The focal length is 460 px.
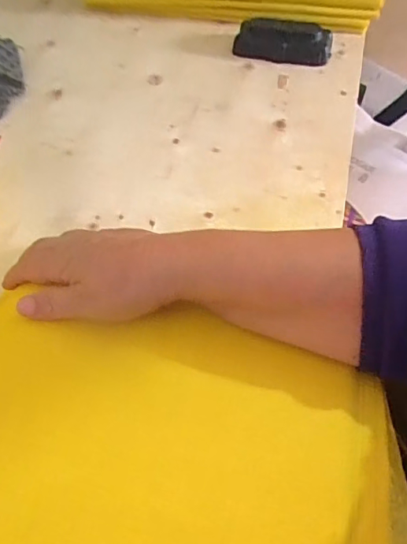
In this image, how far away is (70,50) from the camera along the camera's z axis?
60.9 cm

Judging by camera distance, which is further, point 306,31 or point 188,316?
point 306,31

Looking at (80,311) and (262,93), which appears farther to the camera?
(262,93)

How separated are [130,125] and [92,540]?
16.53 inches

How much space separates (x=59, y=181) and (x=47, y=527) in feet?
1.082

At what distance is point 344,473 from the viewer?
0.808 feet

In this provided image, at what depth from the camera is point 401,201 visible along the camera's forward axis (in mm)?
836

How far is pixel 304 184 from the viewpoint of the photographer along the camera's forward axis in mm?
463

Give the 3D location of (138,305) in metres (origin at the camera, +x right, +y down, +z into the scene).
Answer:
(-0.043, 0.023, 0.301)

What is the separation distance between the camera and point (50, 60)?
1.966 feet

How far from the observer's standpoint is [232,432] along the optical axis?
0.261 m

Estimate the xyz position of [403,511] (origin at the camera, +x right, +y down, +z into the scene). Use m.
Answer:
(0.107, 0.128, 0.238)

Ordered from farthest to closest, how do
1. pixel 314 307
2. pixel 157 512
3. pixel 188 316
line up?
pixel 188 316, pixel 314 307, pixel 157 512

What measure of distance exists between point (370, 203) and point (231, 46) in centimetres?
39.3

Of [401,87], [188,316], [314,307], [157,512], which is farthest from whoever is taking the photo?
[401,87]

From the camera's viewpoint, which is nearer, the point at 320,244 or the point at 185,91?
the point at 320,244

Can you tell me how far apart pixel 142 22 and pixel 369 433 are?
1.941ft

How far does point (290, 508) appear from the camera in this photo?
0.765 ft

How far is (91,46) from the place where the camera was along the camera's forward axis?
614mm

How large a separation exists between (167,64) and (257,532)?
53.2 centimetres

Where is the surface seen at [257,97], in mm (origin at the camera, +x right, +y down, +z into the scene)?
(57, -183, 544)

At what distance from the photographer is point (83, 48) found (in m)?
0.615

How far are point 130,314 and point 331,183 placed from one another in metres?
0.252
